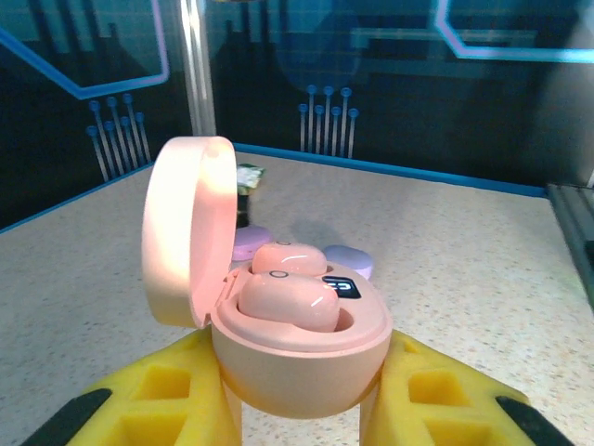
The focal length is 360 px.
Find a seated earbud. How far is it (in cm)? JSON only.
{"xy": [279, 296], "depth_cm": 6.9}
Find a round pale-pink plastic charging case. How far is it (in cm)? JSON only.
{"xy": [291, 372], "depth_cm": 6.2}
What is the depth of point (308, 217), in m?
0.529
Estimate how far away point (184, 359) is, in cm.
7.0
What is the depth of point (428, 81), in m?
0.649
